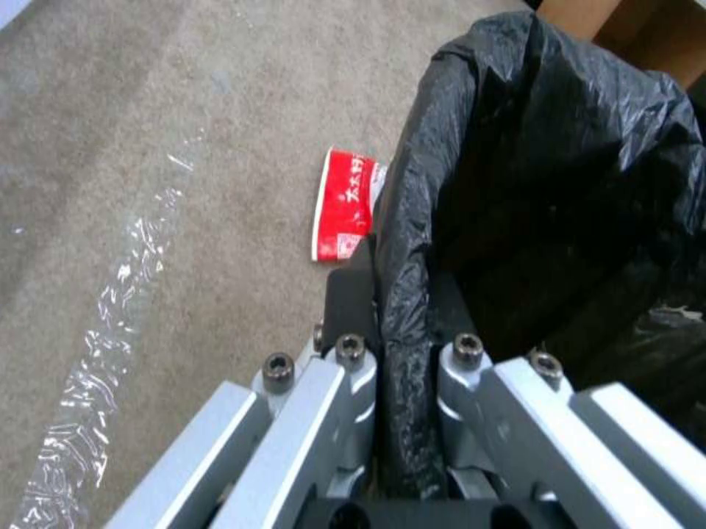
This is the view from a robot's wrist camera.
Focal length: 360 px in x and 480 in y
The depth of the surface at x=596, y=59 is 13.6 cm.
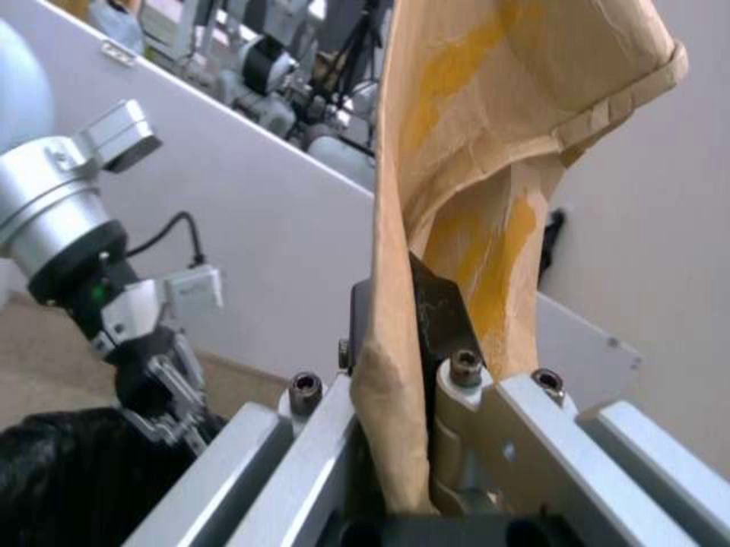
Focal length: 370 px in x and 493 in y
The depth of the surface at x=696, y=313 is 120.0 cm.
